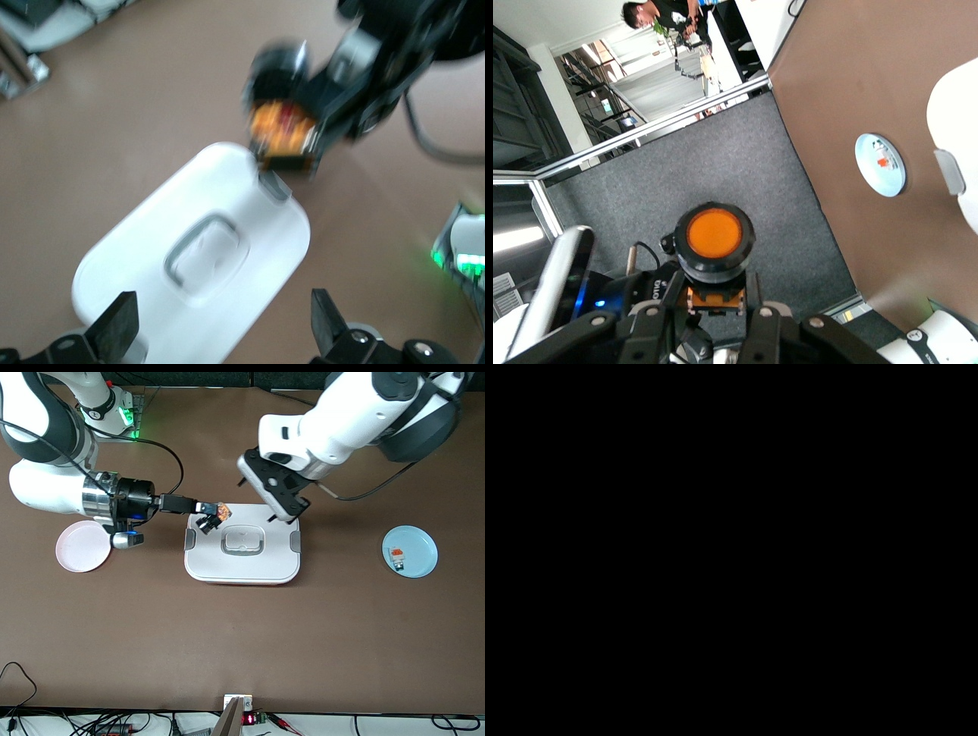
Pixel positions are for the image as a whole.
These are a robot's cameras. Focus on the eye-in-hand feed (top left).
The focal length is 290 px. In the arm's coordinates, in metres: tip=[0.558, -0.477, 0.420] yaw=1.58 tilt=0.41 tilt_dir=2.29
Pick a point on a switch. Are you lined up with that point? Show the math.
Switch: at (206, 256)
Spot straight below the gripper: (179, 261)
Offset right in the picture ≈ 0.039 m
Offset up in the picture ≈ 0.005 m
Picture right, in the arm's axes = (cos(yaw), sin(yaw)) = (cos(1.58), sin(1.58)) = (-0.009, 1.000)
Picture up, in the arm's axes = (-sin(yaw), cos(yaw)) = (-1.000, -0.009)
Move = offset right × picture right + offset up × picture up = 0.039 × (-0.009, 1.000) + 0.005 × (-1.000, -0.009) = (-0.005, 0.039) m
Target = tip + move = (0.558, -0.477) + (-0.005, 0.039) = (0.553, -0.438) m
Length of the move = √((-0.005)² + 0.039²) = 0.039 m
Lined up (within 0.02 m)? 0.039 ≥ 0.02, so no
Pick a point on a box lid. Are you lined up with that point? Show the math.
Box lid: at (227, 227)
Spot straight below the gripper: (179, 261)
Offset right in the picture ≈ 0.072 m
Offset up in the picture ≈ 0.047 m
Picture right, in the arm's axes = (cos(yaw), sin(yaw)) = (cos(1.58), sin(1.58)) = (-0.009, 1.000)
Picture up, in the arm's axes = (-sin(yaw), cos(yaw)) = (-1.000, -0.009)
Move = offset right × picture right + offset up × picture up = 0.072 × (-0.009, 1.000) + 0.047 × (-1.000, -0.009) = (-0.048, 0.072) m
Target = tip + move = (0.558, -0.477) + (-0.048, 0.072) = (0.510, -0.405) m
Length of the move = √((-0.048)² + 0.072²) = 0.087 m
Lined up (within 0.02 m)? 0.087 ≥ 0.02, so no
